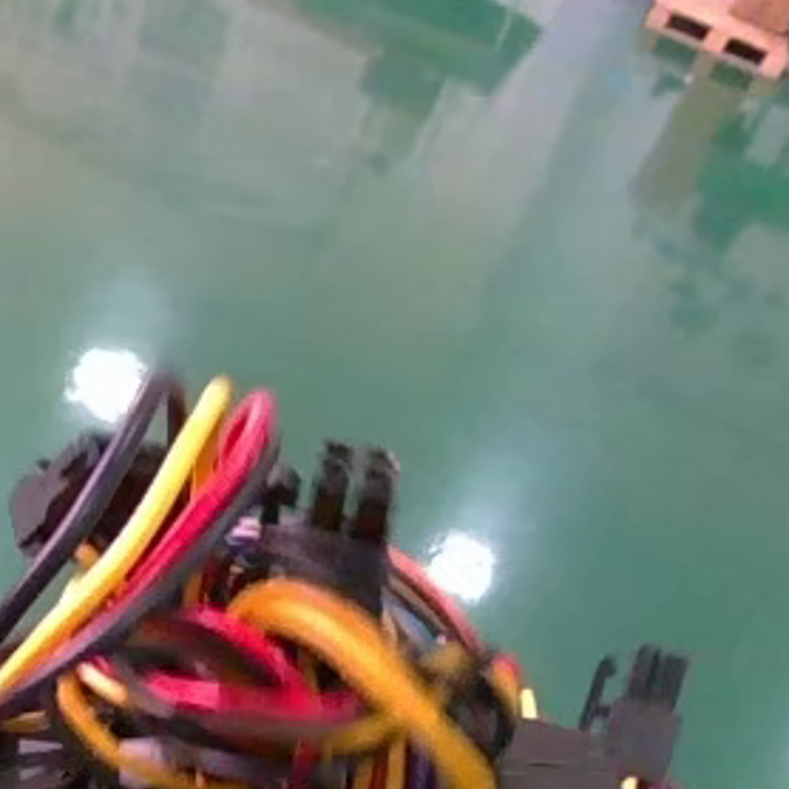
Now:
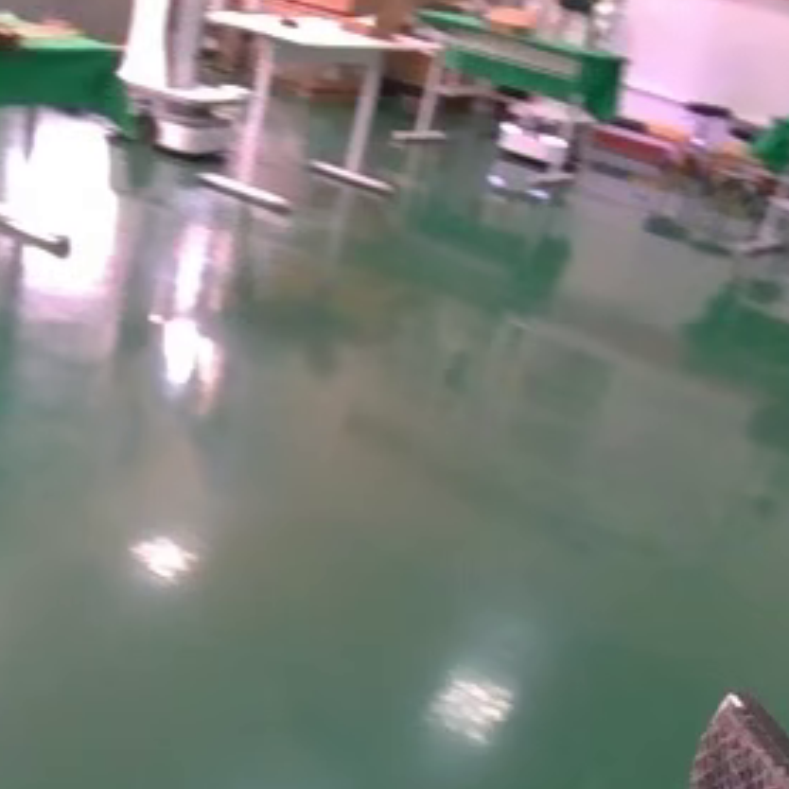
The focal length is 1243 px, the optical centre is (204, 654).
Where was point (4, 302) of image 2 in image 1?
out of view
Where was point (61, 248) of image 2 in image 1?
out of view
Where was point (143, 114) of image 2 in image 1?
out of view
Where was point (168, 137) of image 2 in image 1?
out of view
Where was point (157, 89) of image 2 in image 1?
out of view
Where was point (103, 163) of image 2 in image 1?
out of view
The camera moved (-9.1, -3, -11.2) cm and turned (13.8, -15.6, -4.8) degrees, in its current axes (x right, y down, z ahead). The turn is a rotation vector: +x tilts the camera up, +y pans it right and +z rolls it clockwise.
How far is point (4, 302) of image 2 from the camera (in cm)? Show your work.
In image 1: out of view, so can't triangulate
Depth ≈ 329.5 cm
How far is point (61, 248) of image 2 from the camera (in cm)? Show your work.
In image 1: out of view, so can't triangulate
Depth ≈ 369.0 cm
